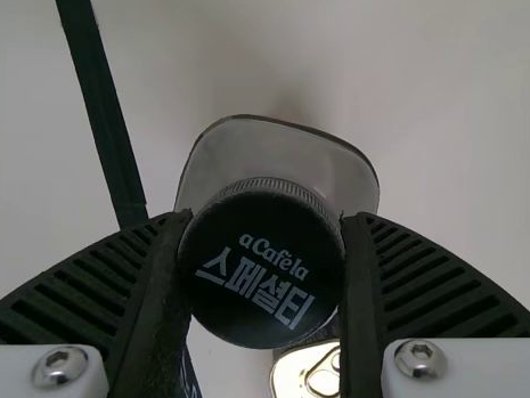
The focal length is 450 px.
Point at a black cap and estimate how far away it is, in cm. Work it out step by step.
Location: (261, 252)
Endpoints: (261, 178), (261, 347)
Span in pixels = 347 - 178 = 169 px
True span ≈ 3.7 cm
Depth = focal length * true span / span in pixels = 450 * 3.7 / 169 = 9.9 cm
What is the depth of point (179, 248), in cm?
9.8
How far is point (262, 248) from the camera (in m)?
0.096
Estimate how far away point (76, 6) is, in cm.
24.5
